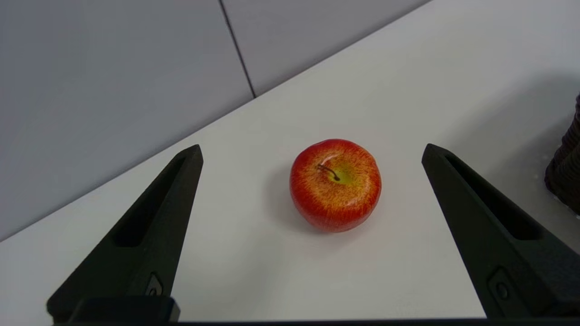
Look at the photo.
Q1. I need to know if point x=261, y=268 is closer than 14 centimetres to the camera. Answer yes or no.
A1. No

